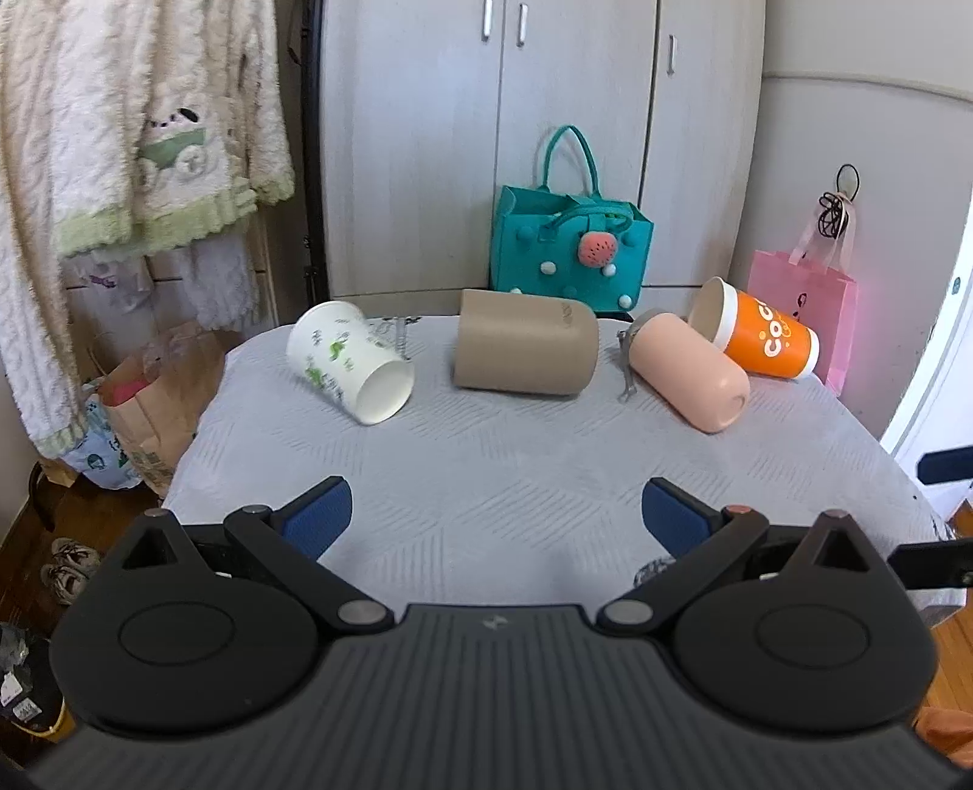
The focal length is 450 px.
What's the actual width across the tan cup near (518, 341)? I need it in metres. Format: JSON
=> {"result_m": 0.072}
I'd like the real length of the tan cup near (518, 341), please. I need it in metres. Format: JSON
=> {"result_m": 0.101}
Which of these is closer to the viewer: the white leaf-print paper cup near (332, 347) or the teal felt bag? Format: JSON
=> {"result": "white leaf-print paper cup"}
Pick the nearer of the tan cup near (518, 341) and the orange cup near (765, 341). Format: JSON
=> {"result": "tan cup"}
